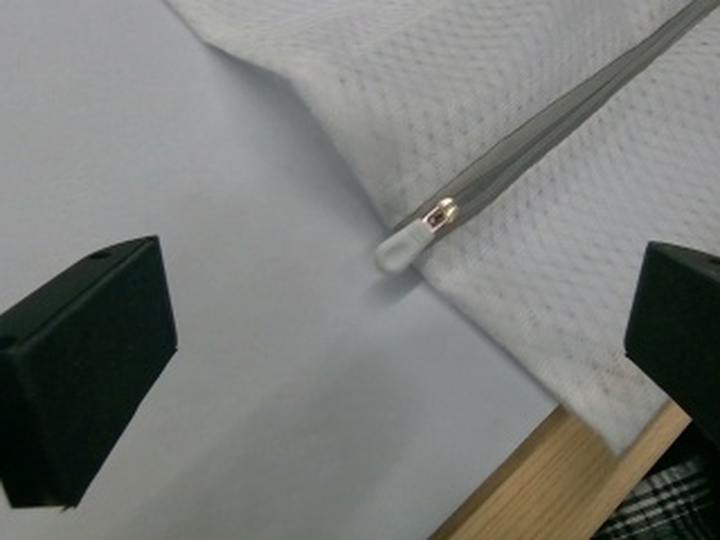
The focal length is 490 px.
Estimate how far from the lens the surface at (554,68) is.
7.8 inches
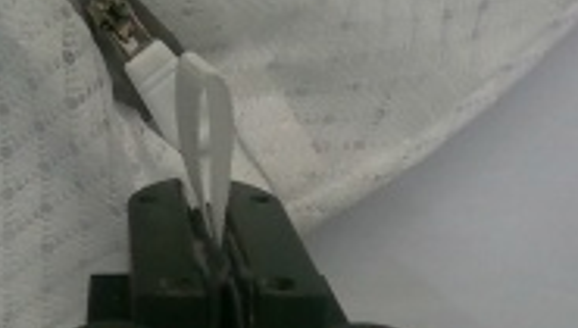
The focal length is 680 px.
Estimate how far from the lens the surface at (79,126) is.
4.9 inches
